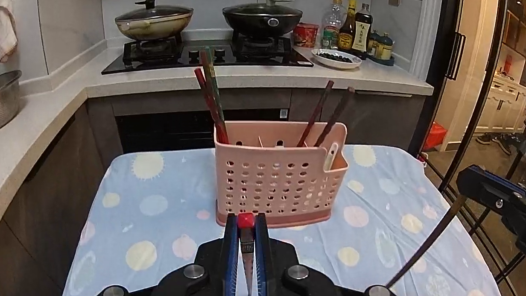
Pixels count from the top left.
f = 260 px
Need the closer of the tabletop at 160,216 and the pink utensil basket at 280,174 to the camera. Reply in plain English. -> Looking at the tabletop at 160,216 and the pink utensil basket at 280,174, what sits nearer the lens is the pink utensil basket.
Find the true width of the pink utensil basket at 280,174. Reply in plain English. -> Side to side, the width of the pink utensil basket at 280,174 is about 17.9 cm.
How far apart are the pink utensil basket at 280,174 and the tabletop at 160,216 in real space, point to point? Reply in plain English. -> The 3D distance between the pink utensil basket at 280,174 and the tabletop at 160,216 comes to 20.2 cm.
